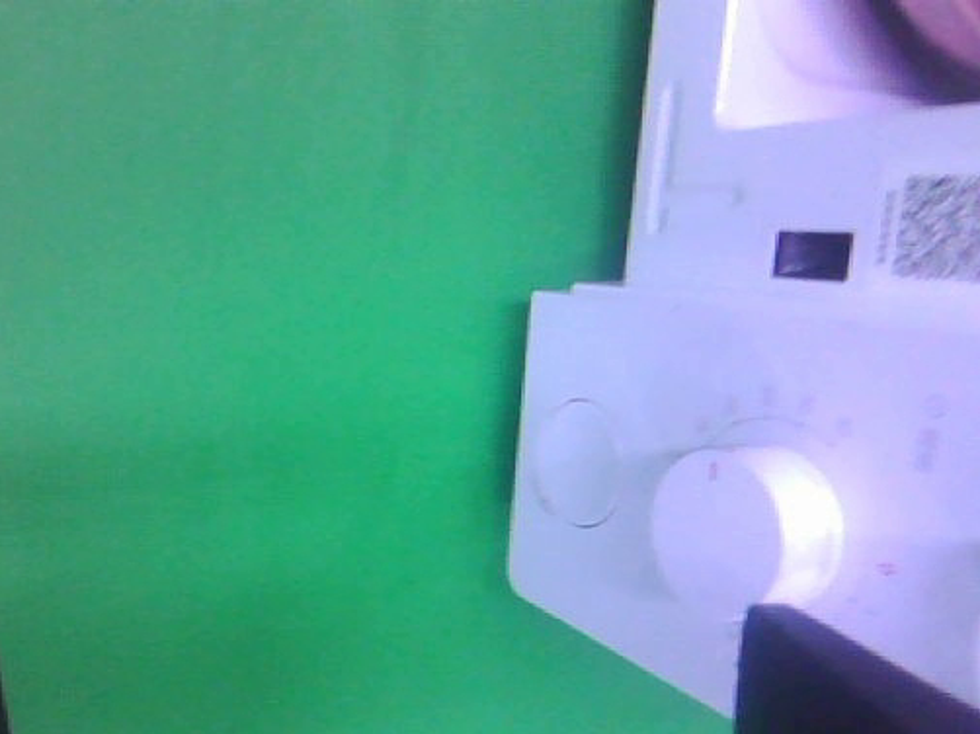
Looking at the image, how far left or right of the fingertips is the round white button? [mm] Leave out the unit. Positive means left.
-61

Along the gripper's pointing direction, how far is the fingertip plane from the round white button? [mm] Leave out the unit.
131

